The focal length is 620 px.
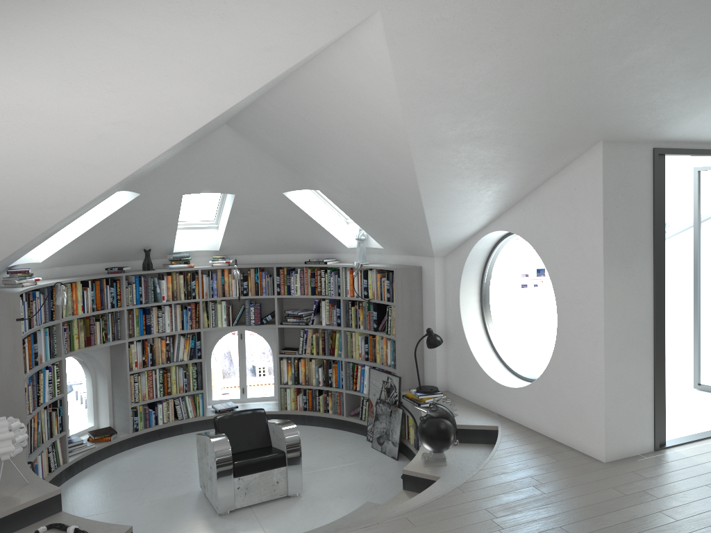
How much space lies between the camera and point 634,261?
4763 mm

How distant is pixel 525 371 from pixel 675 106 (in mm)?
18663

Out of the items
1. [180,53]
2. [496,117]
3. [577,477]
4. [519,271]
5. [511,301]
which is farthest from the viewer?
[519,271]

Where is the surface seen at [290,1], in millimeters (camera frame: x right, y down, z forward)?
(-279, -1062, 2644)

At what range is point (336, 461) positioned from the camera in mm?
6628

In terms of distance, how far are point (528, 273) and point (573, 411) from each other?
94.7 feet

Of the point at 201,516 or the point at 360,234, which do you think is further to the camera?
the point at 360,234

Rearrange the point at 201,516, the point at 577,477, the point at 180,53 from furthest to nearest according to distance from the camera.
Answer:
the point at 201,516 → the point at 577,477 → the point at 180,53

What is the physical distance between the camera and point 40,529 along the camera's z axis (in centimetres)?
420

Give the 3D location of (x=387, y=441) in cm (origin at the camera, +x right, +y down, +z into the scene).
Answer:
(36, 213, 678)

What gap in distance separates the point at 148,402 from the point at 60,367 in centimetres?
134

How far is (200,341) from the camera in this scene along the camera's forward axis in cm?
773

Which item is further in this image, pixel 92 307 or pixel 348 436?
pixel 348 436

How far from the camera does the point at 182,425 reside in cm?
761

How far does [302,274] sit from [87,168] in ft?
14.1

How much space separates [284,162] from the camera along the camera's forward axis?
6158 millimetres

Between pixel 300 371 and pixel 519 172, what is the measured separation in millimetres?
4184

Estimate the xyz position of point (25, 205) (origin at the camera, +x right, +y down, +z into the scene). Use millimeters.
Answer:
(-2088, -272, 3893)

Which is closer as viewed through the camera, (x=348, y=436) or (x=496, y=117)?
(x=496, y=117)

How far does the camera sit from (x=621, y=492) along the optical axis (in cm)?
421

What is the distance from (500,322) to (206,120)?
70.0 feet

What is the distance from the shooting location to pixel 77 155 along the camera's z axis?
3.46 metres

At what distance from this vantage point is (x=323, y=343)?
7.72 meters
